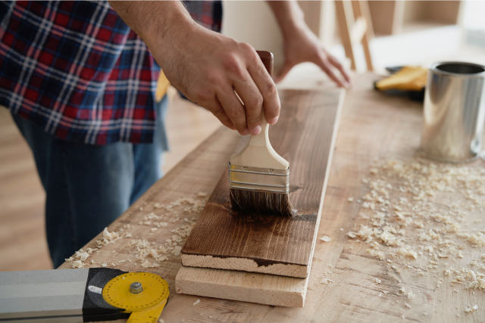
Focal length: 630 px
Estimate depth: the paintbrush. 729mm.
how far pixel (135, 265) from the paintbrush at pixel (261, 172) 182mm.
the depth at pixel (135, 265)? 728mm.
Does the camera see pixel (148, 224) at a greater distance than pixel (437, 123)? No.
Estimate the distance between the camera and pixel (213, 148). 1023mm.
Between pixel (148, 224) and pixel (213, 148), what's the distance? 254mm.
